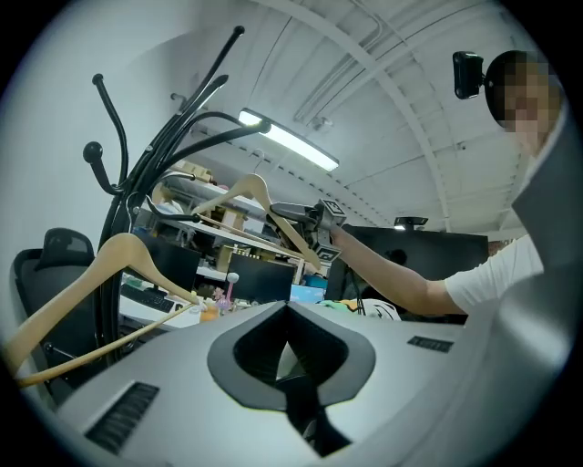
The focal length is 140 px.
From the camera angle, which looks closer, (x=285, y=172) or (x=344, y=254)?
(x=344, y=254)

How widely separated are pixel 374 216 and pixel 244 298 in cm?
359.3

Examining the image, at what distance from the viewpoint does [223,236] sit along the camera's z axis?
131.8cm

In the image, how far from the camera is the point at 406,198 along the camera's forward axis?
84.34 inches

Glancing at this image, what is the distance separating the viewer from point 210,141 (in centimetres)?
17.1

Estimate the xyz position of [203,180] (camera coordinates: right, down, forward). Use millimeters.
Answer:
(-848, -506, 1217)

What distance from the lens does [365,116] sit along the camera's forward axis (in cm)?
110.4

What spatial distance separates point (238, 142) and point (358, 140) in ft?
5.845

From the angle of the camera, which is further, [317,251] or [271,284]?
[271,284]

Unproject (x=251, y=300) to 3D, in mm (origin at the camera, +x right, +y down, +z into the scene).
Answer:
(-300, 592, 1060)

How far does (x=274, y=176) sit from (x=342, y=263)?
193.8 cm

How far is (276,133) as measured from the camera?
118.1cm

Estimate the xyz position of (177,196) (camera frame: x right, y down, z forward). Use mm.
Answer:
(-1610, -491, 1657)

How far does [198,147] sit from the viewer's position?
6.73 inches

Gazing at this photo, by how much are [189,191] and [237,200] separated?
2.588 feet

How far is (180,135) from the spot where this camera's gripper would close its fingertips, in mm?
342

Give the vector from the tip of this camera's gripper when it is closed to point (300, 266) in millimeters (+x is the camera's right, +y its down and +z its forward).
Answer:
(153, 419, 1619)

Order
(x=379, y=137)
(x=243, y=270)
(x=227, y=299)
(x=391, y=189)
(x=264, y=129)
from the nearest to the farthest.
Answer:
(x=264, y=129)
(x=227, y=299)
(x=243, y=270)
(x=379, y=137)
(x=391, y=189)

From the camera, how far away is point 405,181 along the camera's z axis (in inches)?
70.03

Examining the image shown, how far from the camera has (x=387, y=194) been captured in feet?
7.395

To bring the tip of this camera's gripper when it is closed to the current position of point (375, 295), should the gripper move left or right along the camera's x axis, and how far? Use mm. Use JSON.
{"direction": "right", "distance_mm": 569}

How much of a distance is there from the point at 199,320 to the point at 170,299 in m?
0.328

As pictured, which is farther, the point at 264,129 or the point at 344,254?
the point at 344,254

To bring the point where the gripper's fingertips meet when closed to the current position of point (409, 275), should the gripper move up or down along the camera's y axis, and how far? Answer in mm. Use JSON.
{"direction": "down", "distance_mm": 46}

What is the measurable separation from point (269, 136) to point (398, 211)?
3.141m

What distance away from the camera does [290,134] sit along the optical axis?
3.817 feet

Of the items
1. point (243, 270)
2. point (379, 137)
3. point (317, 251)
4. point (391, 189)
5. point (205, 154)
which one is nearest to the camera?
point (317, 251)
